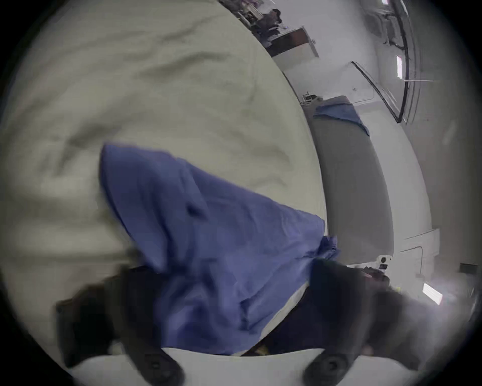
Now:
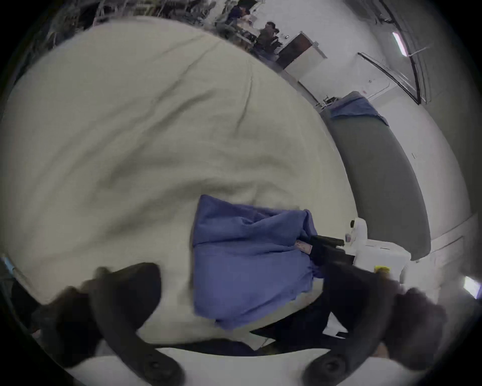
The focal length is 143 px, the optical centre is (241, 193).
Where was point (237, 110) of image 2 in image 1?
[247, 84]
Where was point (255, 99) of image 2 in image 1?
[260, 78]
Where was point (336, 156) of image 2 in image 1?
[314, 152]
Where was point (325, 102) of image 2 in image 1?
[304, 97]
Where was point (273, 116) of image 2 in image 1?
[274, 101]
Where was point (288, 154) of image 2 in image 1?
[287, 145]
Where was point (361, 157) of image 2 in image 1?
[337, 159]
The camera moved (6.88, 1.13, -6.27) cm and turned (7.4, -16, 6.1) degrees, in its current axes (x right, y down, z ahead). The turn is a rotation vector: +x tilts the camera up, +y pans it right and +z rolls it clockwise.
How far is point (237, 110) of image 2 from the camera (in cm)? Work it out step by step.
In image 1: (247, 84)
Lens distortion: too large to triangulate
Depth ≈ 31.6 cm
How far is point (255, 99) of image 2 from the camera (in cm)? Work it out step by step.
In image 1: (260, 78)
Lens distortion: too large to triangulate
Depth ≈ 40.3 cm
